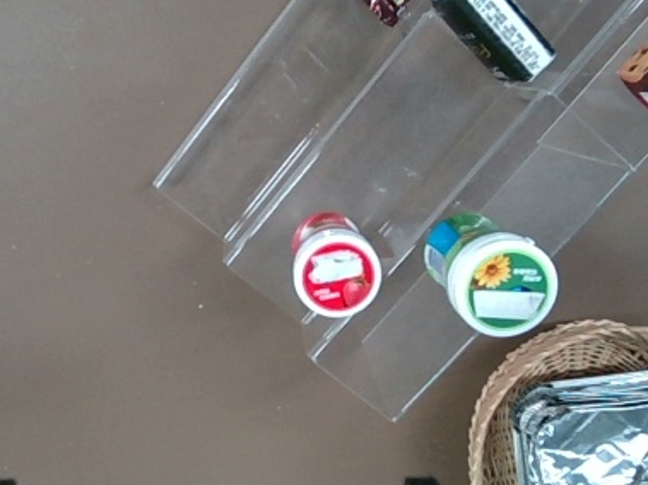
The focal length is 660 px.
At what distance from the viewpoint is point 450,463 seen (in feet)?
2.123

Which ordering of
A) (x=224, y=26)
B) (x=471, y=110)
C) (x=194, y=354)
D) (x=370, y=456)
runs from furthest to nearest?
(x=370, y=456), (x=194, y=354), (x=224, y=26), (x=471, y=110)

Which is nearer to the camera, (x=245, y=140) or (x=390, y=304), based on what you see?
(x=245, y=140)

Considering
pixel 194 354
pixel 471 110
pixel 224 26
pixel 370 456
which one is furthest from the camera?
pixel 370 456

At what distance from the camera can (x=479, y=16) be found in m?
0.415

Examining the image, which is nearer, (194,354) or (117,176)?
(117,176)

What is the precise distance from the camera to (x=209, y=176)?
22.22 inches

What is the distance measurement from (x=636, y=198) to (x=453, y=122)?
213 mm

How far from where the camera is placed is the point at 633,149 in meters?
0.438

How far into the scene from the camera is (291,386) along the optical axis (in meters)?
0.616

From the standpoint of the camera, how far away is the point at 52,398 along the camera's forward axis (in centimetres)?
60.0

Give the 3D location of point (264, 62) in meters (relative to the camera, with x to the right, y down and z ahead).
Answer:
(-0.050, -0.149, 0.546)

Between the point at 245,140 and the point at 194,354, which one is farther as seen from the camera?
the point at 194,354

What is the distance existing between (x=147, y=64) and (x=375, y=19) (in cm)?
19.0

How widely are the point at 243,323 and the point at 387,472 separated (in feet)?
0.678

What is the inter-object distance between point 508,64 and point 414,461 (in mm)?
391

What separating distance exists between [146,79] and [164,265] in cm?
16.2

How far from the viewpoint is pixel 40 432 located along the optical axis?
60.8 cm

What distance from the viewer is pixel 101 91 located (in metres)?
0.540

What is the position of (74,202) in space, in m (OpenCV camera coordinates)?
(-0.219, -0.035, 0.560)

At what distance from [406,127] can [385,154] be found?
0.079ft

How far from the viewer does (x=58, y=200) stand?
558 millimetres

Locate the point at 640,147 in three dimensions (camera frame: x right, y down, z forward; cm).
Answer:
(19.8, -6.0, 43.7)
